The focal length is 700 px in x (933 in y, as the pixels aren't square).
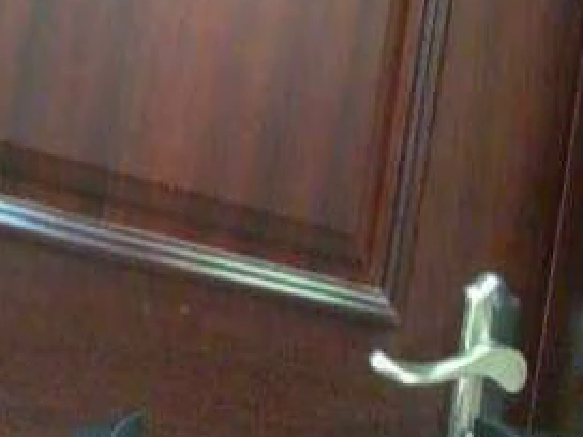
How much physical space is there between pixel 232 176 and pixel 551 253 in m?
0.253

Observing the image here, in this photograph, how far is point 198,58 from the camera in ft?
1.640

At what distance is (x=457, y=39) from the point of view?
1.765 ft

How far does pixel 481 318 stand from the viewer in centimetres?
54.4

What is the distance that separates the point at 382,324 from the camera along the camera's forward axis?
0.536m

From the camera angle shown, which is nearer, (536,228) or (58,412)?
(58,412)

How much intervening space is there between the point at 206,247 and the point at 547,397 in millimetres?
270

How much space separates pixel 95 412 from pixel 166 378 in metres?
0.053

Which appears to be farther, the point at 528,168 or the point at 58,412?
the point at 528,168

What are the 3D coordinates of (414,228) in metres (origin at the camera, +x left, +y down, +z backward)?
(-0.093, 0.006, -0.538)

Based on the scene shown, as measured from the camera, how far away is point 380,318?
0.536m

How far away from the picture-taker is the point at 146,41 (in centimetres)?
49.1

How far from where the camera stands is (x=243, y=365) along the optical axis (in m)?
0.517

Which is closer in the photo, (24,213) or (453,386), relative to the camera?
(24,213)

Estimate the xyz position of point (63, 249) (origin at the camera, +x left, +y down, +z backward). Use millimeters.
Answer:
(162, 17, -488)

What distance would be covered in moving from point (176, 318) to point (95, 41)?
0.159 meters

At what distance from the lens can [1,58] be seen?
1.546 ft

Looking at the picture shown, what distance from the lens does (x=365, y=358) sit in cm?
53.5

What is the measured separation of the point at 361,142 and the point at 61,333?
0.796 ft

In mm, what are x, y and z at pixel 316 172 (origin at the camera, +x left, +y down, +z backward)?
(-17, -26, -522)
